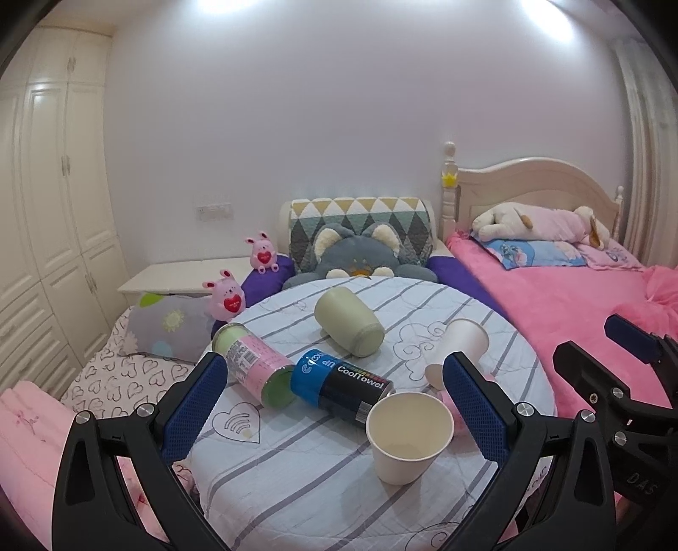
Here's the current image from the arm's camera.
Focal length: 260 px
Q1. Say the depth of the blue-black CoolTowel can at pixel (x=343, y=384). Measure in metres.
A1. Close to 0.262 metres.

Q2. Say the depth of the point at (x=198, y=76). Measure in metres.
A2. Close to 0.993 metres.

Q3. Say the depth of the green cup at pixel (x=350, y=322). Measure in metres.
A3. Close to 0.371 metres.

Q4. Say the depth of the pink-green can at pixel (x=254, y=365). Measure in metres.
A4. Close to 0.286 metres.

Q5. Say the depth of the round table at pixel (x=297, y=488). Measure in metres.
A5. Close to 0.196 metres.

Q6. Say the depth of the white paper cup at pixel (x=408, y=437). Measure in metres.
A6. Close to 0.224 metres.

